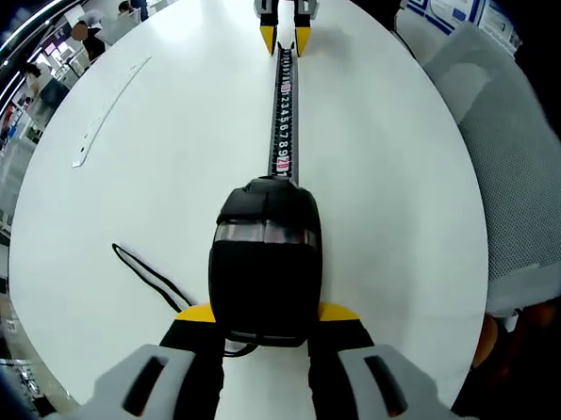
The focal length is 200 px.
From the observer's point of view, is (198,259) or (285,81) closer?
(198,259)

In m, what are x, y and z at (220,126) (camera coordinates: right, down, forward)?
(-0.062, -0.086, 0.186)

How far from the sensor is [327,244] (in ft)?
0.484

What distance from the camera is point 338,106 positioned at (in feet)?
0.627

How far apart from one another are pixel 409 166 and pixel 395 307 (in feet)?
0.440

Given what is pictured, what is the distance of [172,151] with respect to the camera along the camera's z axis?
7.08 inches

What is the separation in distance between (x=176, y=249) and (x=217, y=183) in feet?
0.219

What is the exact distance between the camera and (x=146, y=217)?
0.158 meters

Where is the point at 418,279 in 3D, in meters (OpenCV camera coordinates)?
(0.120, 0.059, 0.135)

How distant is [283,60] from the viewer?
209 millimetres

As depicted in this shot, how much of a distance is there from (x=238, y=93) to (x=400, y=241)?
22.9 cm

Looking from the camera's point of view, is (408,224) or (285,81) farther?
(285,81)

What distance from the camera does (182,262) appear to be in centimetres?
14.5

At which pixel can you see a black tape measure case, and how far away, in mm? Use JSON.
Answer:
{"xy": [266, 256], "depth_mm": 66}

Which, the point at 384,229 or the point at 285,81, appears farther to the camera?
the point at 285,81

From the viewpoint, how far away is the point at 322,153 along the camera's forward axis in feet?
0.564

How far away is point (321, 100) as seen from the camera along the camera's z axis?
0.638 ft

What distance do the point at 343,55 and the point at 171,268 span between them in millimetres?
362
